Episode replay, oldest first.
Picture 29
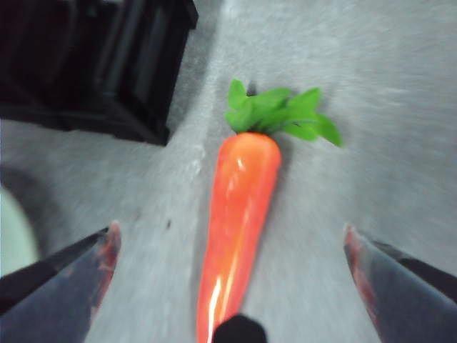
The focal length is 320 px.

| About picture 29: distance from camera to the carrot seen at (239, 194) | 196mm. |
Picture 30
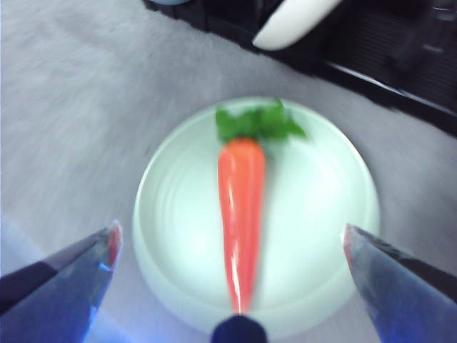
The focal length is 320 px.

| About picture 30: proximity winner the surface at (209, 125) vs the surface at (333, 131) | The surface at (333, 131). |
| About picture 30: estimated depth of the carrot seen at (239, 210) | 263mm. |
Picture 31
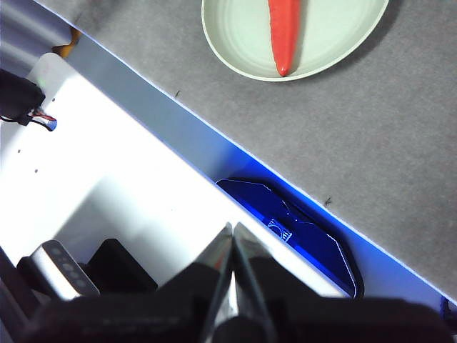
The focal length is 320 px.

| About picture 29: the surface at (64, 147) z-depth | 261mm. |
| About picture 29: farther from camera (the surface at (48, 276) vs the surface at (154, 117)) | The surface at (154, 117). |
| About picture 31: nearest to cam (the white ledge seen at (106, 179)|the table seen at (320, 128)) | The table. |
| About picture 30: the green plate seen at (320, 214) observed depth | 277mm. |
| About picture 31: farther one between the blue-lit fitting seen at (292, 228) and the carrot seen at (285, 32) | The blue-lit fitting. |
